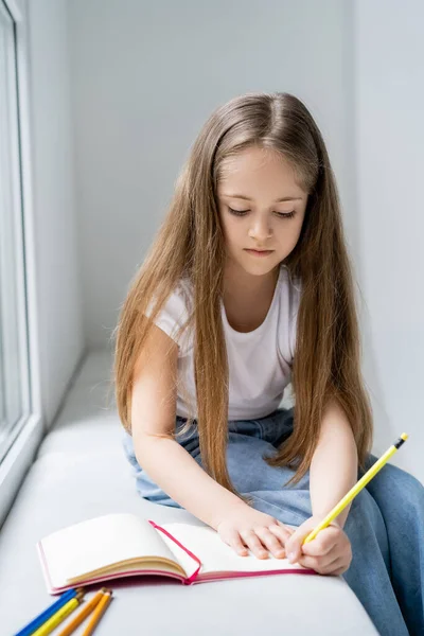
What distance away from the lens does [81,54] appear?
250 centimetres

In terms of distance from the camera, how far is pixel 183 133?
8.39ft

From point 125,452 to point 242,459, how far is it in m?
0.26

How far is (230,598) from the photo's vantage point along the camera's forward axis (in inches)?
33.5

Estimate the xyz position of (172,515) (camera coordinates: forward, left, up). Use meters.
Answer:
(1.12, 0.05, -0.27)

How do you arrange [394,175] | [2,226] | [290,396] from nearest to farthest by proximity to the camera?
[290,396] < [2,226] < [394,175]

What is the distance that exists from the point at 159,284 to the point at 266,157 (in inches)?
9.9

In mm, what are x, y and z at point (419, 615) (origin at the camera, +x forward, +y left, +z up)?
(1074, -273, -391)

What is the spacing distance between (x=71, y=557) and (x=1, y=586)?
0.09 m

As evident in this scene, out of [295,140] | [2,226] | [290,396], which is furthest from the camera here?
[2,226]

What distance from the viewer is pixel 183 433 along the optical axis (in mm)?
1229

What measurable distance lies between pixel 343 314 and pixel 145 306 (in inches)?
11.8

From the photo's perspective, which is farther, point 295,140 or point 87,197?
point 87,197

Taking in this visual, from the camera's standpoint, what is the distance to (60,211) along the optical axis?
2061 millimetres

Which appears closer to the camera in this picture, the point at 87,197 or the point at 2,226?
the point at 2,226

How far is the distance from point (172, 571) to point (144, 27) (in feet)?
6.61

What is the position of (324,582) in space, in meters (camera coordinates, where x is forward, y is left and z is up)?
(0.89, -0.12, -0.29)

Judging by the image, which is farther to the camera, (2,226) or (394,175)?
(394,175)

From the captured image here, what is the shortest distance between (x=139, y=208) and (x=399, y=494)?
5.33ft

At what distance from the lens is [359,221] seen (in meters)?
2.44

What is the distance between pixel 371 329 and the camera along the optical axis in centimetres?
236

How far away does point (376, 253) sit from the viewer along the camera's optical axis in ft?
7.64

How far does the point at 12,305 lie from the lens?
63.2 inches
